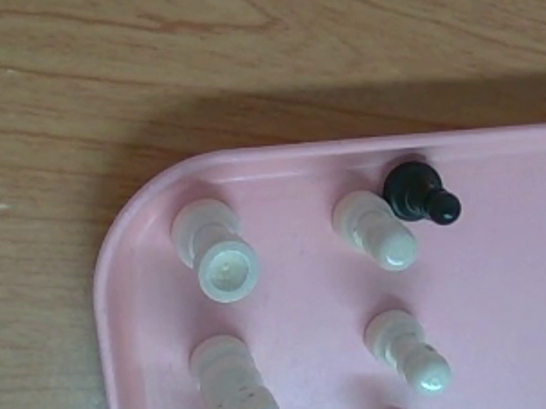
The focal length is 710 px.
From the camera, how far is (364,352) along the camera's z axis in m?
0.198

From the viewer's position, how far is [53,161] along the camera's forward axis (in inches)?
6.53

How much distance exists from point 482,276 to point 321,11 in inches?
3.45

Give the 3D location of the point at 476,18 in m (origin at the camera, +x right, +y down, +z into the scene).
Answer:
(0.053, -0.048, 0.184)

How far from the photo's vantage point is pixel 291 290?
0.187 meters

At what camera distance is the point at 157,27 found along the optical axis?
0.164 metres

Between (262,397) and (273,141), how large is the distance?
0.063 meters

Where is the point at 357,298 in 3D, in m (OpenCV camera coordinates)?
(0.023, 0.026, 0.193)

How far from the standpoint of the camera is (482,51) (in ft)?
0.611

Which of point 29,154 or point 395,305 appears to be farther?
point 395,305

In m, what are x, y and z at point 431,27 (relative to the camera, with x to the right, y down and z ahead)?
(0.041, -0.045, 0.181)

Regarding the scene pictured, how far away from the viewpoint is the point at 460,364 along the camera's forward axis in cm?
20.7

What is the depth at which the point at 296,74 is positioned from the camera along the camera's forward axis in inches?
6.90

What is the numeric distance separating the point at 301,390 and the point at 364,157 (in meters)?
0.067

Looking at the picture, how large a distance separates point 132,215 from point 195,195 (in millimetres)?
19

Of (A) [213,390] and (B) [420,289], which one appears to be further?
(B) [420,289]

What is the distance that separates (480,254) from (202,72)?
0.093 meters

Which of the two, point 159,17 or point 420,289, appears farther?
point 420,289

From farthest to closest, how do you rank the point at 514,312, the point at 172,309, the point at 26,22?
1. the point at 514,312
2. the point at 172,309
3. the point at 26,22

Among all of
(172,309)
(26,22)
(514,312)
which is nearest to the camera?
(26,22)

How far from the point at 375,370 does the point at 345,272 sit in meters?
0.032

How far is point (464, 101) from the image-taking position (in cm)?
18.9

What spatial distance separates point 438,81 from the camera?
0.185 m
